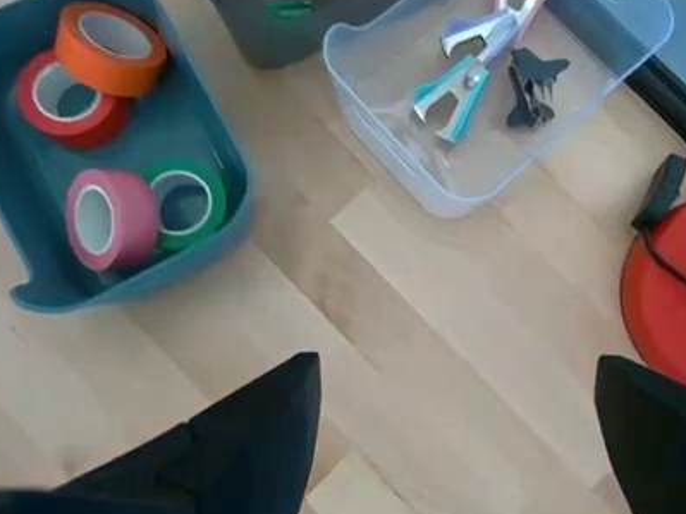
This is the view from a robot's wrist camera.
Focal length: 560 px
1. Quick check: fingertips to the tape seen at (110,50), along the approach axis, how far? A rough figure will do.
29 centimeters.
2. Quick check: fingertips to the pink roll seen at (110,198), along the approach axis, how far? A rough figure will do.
23 centimeters.
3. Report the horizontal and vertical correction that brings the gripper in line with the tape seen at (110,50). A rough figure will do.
Left 21 centimeters, then up 7 centimeters.
